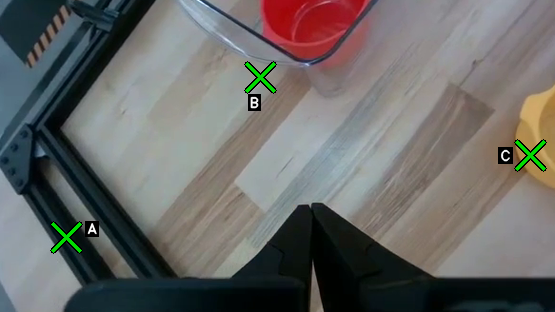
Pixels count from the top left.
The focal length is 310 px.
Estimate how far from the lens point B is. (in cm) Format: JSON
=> {"result_cm": 30.6}
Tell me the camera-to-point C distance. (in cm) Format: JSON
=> {"result_cm": 19.9}
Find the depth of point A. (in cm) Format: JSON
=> {"result_cm": 32.3}
